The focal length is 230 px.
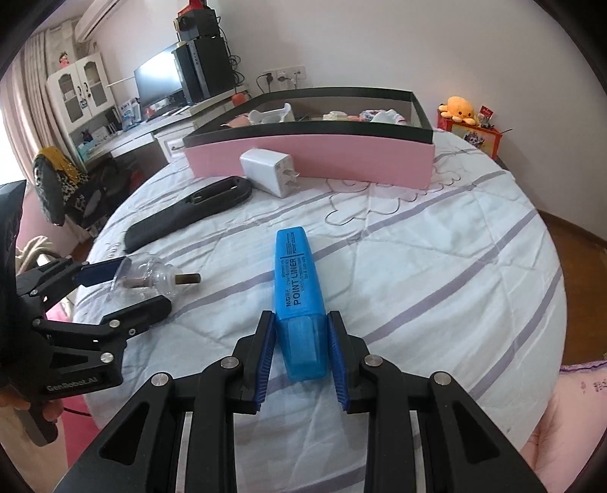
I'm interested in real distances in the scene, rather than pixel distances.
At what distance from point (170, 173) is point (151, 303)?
259mm

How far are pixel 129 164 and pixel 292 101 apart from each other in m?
2.215

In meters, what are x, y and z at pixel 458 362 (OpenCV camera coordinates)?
(0.080, 0.051, 0.089)

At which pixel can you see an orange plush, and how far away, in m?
(461, 109), 0.701 m

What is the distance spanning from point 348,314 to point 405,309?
0.032 meters

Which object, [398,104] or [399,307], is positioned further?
[398,104]

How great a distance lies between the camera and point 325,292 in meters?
0.134

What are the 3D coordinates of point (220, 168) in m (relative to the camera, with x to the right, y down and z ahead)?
(-0.091, -0.107, 0.251)

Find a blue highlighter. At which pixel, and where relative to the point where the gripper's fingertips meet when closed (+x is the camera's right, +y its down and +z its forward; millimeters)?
(297, 288), offset (-1, -22, -8)

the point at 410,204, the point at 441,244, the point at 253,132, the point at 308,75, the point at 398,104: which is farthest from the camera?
the point at 308,75

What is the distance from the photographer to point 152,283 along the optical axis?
0.150 metres

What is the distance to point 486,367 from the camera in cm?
8.2

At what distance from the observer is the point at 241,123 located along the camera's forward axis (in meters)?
0.277

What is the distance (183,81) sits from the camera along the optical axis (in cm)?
83.3

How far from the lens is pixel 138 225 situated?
20.8 cm

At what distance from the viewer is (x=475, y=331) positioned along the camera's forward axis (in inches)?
3.80

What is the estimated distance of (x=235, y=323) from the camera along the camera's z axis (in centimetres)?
12.8

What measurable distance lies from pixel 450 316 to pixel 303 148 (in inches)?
7.15

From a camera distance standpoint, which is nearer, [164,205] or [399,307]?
[399,307]
